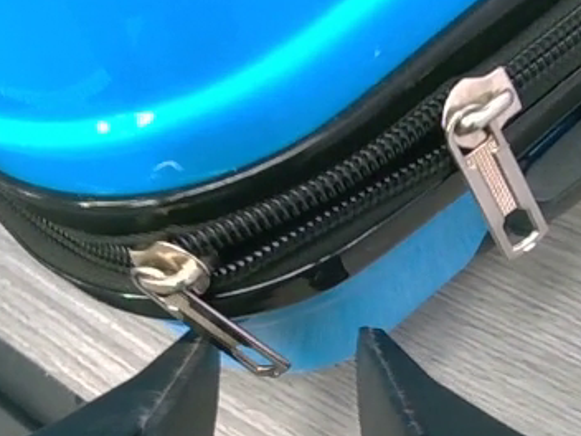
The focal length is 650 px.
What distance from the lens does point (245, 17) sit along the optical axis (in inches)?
3.80

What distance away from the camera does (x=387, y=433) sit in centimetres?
9.8

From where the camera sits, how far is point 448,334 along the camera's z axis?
225mm

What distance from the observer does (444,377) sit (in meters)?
0.218

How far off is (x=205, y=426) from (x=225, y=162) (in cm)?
5.3

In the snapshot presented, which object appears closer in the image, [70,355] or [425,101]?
[425,101]

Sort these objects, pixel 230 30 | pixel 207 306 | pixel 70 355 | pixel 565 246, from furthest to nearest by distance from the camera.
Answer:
pixel 70 355 > pixel 565 246 > pixel 207 306 > pixel 230 30

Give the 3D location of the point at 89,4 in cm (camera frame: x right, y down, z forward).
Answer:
(-2.7, -2.9, 9.0)

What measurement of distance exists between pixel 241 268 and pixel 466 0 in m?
0.061

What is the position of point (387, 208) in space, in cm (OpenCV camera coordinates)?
(1.8, -0.2, 11.8)

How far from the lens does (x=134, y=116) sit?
101 mm

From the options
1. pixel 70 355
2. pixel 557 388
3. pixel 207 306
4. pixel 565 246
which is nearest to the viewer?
pixel 207 306

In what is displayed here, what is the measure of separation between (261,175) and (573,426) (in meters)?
0.152

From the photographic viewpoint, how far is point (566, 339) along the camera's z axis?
0.215 meters

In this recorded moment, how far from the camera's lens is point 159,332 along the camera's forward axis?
0.252 metres

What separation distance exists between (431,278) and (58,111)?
0.114 m

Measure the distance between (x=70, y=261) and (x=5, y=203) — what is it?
1.7 cm

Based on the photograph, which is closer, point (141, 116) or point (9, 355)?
point (141, 116)

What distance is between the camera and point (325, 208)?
0.115 metres

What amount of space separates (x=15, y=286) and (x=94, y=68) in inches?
8.28

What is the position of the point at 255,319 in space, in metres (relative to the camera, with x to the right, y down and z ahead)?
(-0.008, 0.022, 0.139)

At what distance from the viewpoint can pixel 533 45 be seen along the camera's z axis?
4.75 inches

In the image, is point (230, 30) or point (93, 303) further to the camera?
point (93, 303)
